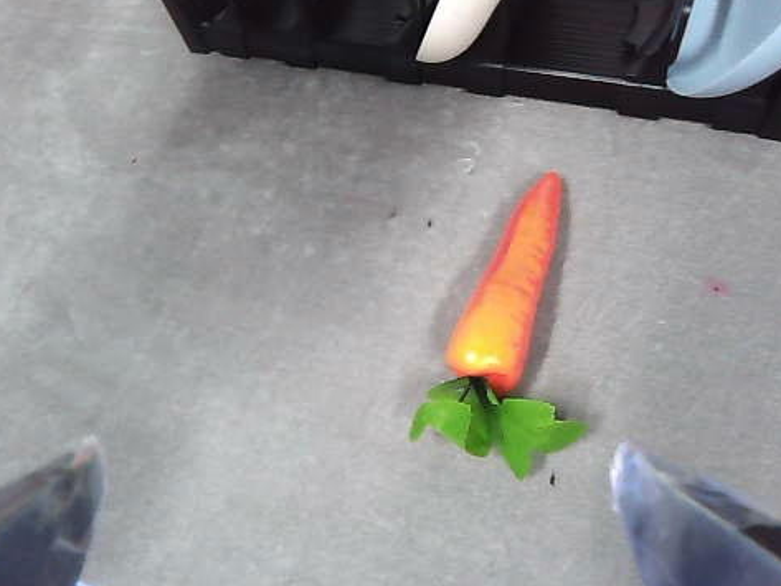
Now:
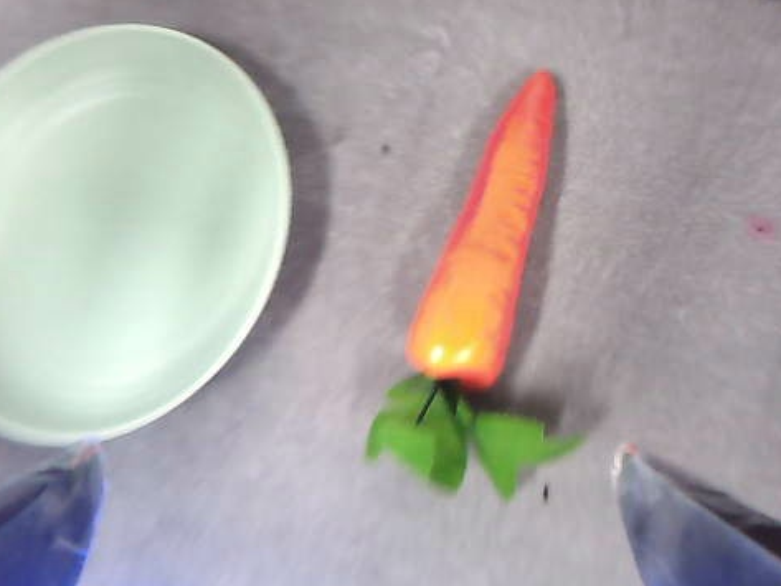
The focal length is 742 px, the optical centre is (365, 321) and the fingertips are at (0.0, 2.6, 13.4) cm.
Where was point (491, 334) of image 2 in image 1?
[513, 344]
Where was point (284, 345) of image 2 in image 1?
[342, 364]
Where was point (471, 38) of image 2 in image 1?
[497, 150]
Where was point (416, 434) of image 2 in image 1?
[457, 407]
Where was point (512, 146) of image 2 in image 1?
[530, 217]
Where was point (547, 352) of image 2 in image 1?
[554, 373]
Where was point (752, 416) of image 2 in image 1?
[714, 423]
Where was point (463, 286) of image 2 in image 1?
[492, 308]
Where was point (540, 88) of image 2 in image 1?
[551, 182]
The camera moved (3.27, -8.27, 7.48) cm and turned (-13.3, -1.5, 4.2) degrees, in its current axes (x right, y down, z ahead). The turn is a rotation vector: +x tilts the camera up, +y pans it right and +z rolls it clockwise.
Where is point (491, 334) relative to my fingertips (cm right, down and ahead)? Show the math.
Match in image 1: (513, 344)
Lens distortion: small
Corrected for the turn = (513, 344) rotated by (13.3, 1.5, -4.2) degrees = (532, 157)
Parallax in y = 157 − 334 = -177 px
Pixels from centre = 157 − 321 = -164 px
Depth = (focal length × move down − pixels from centre × move ahead) ÷ parallax = (742 × (-8.27) − (-164) × 7.48) ÷ (-177) = (-6136.34 − (-1226.72)) ÷ (-177) = -4909.62 ÷ (-177) = 27.7 cm
Right of the camera = (x − centre x) × depth ÷ focal length = (491 − 365) × 27.7 ÷ 742 = 4.7 cm
Down from the camera = (y − centre y) × depth ÷ focal length = (334 − 321) × 27.7 ÷ 742 = 0.5 cm
From the fingertips = (right, down, depth) − fingertips = (4.7, 0.5, 27.7) − (0.0, 2.6, 13.4) = (4.7, -2.1, 14.3) cm
Between the fingers? no
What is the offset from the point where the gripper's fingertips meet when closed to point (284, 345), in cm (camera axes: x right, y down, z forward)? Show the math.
Match in image 1: (342, 364)
Lens distortion: small
Corrected for the turn = (342, 364) rotated by (13.3, 1.5, -4.2) degrees = (358, 191)
Parallax in y = 191 − 345 = -154 px
Pixels from centre = 191 − 321 = -130 px
Depth = (focal length × move down − pixels from centre × move ahead) ÷ parallax = (742 × (-8.27) − (-130) × 7.48) ÷ (-154) = (-6136.34 − (-972.4)) ÷ (-154) = -5163.94 ÷ (-154) = 33.5 cm
Right of the camera = (x − centre x) × depth ÷ focal length = (284 − 365) × 33.5 ÷ 742 = -3.7 cm
Down from the camera = (y − centre y) × depth ÷ focal length = (345 − 321) × 33.5 ÷ 742 = 1.1 cm
From the fingertips = (right, down, depth) − fingertips = (-3.7, 1.1, 33.5) − (0.0, 2.6, 13.4) = (-3.7, -1.5, 20.1) cm
Between the fingers? no
